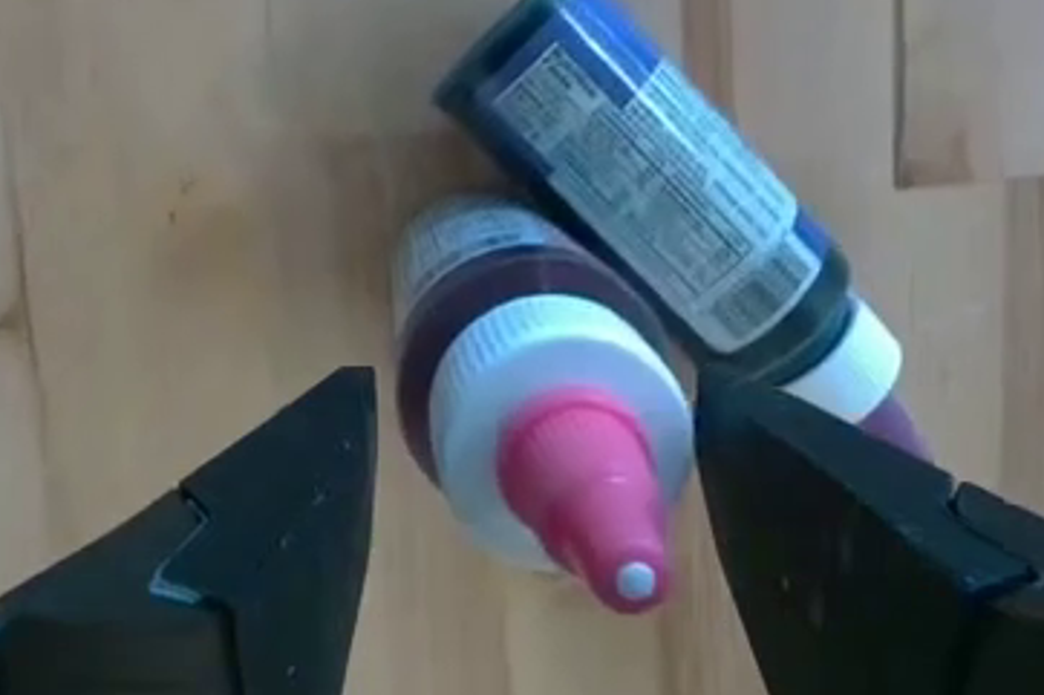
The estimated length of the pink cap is 0.02 m.
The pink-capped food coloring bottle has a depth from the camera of 0.10 m.
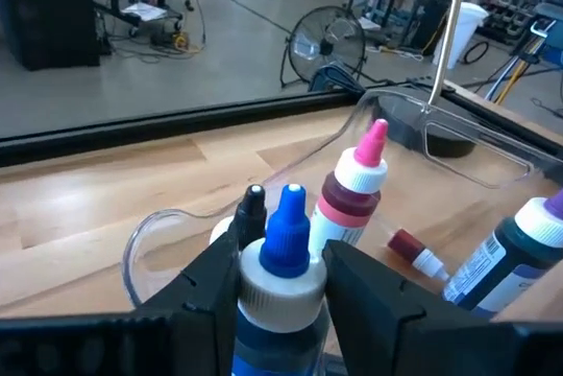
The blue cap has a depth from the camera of 0.09 m.
